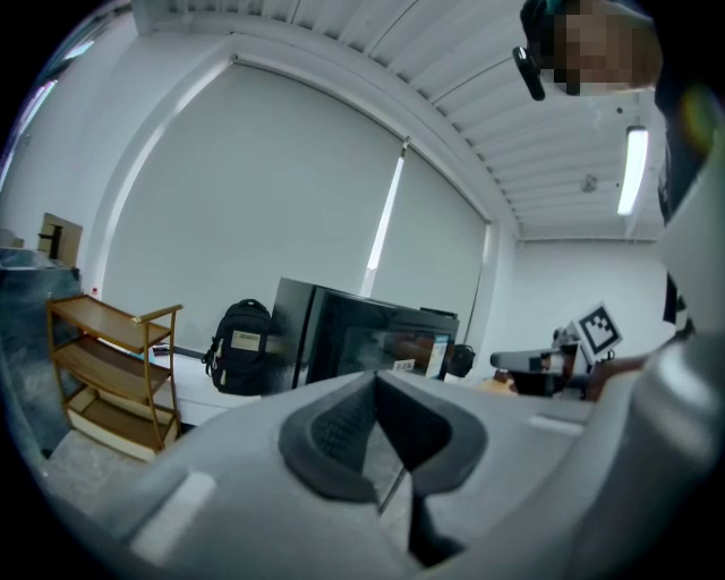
- How far away from the viewer does the spot at pixel (315,291) sit? Roughly is fine.
- 218 millimeters
- In terms of distance from the camera, does the spot at pixel (346,350) exceed the spot at pixel (367,295)? Write 1 for yes and 0 for no.
- 0
- Tell me the distance from the viewpoint to the spot at pixel (494,227). Roughly is fine.
- 2002 millimeters
- Range to the spot at pixel (257,322)? Roughly is fine.
- 753 millimeters
- Estimate the real-world distance between the spot at pixel (315,291) and the spot at pixel (264,225). Roughly is fine.
- 876 millimeters
- Give me the range from the camera to the spot at pixel (264,225). Roughly is fine.
- 841 millimeters
- From where this photo was taken, how far away is the spot at pixel (359,358)? Roughly is fine.
- 237 millimeters
- How far is the spot at pixel (346,350) located from the spot at pixel (494,227)? Roughly is fine.
- 2713 millimeters
